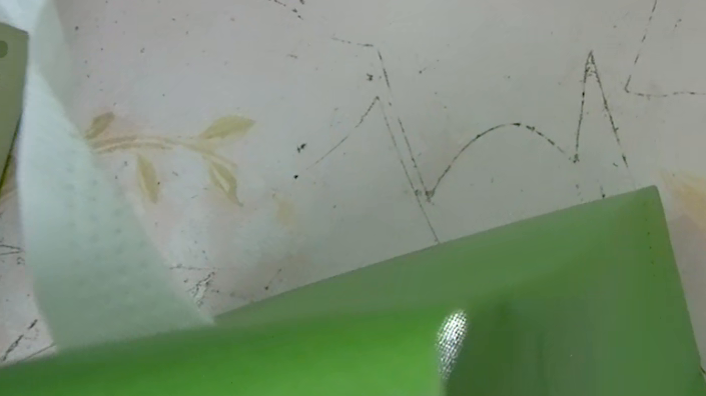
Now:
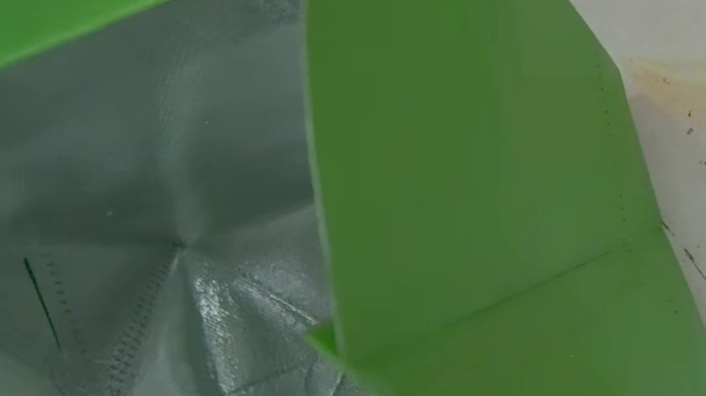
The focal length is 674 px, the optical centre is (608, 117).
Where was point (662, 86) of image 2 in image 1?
out of view
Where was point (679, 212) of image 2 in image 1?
out of view
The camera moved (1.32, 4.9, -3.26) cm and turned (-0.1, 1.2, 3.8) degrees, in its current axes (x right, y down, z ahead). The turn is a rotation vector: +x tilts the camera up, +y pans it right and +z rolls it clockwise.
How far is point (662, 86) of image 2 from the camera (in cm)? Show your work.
In image 1: out of view, so can't triangulate
Estimated depth ≈ 33.5 cm
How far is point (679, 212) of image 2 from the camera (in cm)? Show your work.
In image 1: out of view, so can't triangulate
Estimated depth ≈ 32.1 cm
